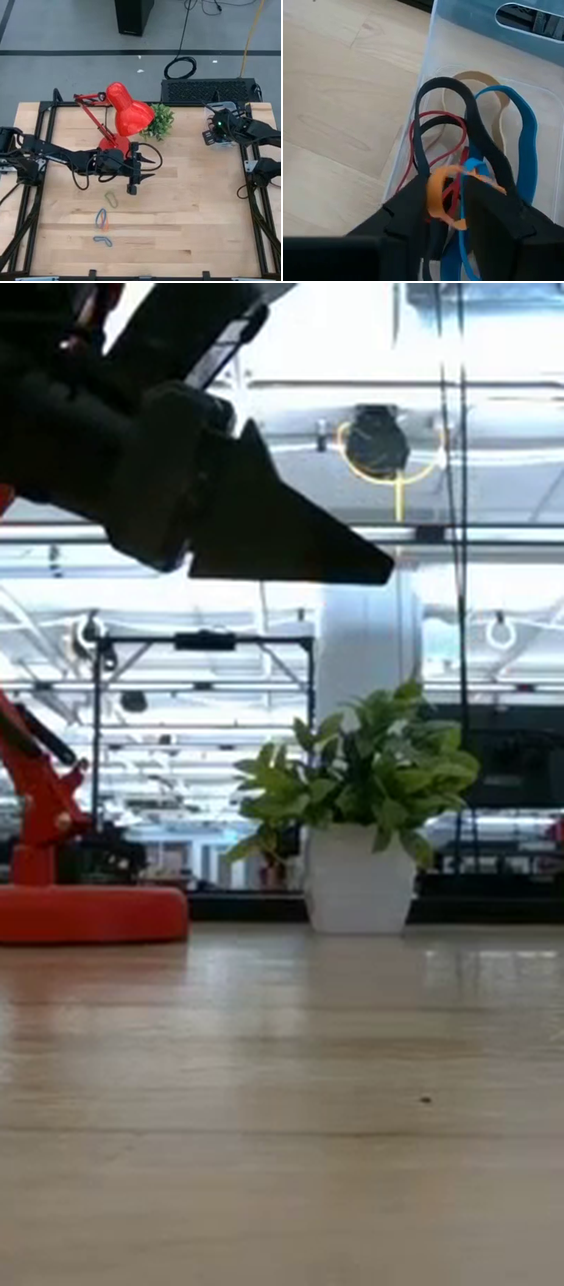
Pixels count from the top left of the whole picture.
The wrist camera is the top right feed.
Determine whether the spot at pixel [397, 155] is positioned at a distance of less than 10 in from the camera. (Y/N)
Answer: Y
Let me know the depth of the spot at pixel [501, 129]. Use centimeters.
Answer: 19.5 cm
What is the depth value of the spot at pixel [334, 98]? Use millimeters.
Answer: 203 mm
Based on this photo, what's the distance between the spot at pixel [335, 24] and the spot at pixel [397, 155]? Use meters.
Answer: 0.132 m
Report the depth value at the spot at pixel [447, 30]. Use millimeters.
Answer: 230 mm
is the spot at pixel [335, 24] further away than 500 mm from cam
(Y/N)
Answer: N
